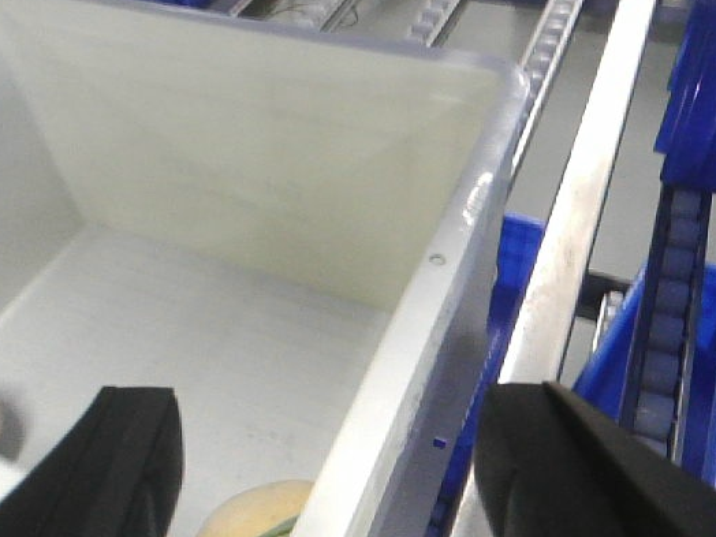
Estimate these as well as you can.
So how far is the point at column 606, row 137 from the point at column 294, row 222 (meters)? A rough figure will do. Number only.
0.30
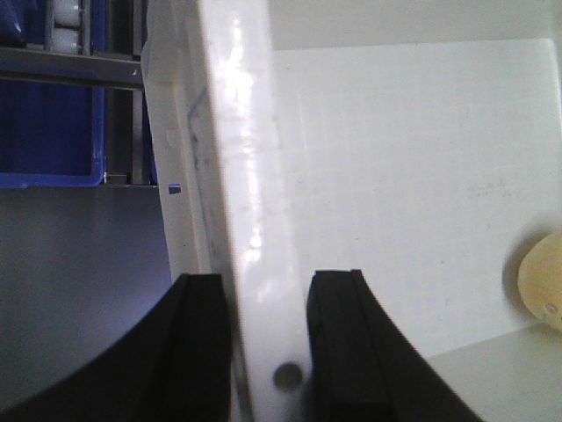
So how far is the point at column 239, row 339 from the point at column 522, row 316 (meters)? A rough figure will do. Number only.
0.38
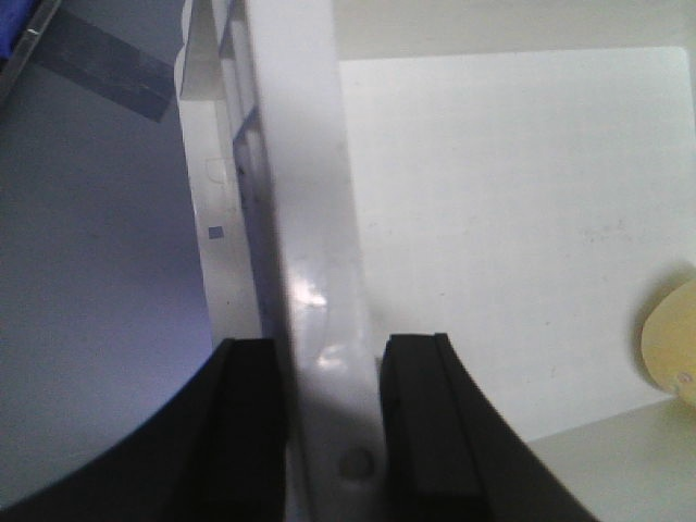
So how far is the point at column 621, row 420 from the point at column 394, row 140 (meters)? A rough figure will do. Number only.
0.25
